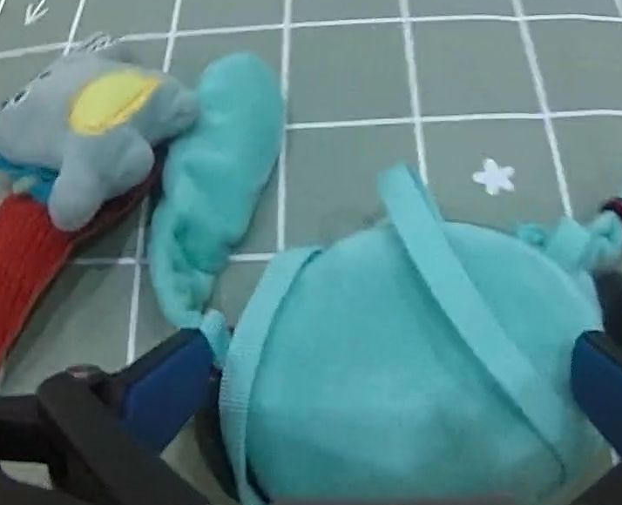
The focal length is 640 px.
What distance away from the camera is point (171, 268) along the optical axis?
0.610 ft

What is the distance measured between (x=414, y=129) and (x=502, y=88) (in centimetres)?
3.8

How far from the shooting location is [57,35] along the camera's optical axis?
25.4 centimetres

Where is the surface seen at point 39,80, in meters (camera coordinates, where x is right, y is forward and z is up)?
(-0.092, 0.201, 0.055)

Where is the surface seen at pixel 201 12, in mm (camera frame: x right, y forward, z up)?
(-46, 251, 96)

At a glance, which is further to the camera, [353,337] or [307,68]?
[307,68]

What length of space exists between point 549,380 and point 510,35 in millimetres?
150

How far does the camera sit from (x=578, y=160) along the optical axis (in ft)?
0.680

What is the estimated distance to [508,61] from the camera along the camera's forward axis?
227 millimetres

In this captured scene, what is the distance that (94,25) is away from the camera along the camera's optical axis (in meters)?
0.254

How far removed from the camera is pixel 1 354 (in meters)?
0.184

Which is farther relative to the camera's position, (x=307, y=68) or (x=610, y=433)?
(x=307, y=68)

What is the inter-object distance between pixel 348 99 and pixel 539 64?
0.074 meters

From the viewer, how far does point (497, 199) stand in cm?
20.4

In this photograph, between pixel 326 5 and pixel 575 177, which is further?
pixel 326 5

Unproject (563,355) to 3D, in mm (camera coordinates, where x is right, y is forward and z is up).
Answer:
(55, 137, -24)

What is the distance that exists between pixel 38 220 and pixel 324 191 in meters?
0.091

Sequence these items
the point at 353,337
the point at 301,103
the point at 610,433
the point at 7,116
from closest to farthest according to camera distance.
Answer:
the point at 610,433 → the point at 353,337 → the point at 7,116 → the point at 301,103

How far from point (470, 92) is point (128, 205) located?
12.4 centimetres

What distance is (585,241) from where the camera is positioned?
0.508 ft

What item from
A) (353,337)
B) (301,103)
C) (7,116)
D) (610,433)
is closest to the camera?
(610,433)

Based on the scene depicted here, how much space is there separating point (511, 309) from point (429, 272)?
2.1 centimetres

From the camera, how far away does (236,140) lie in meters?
0.198
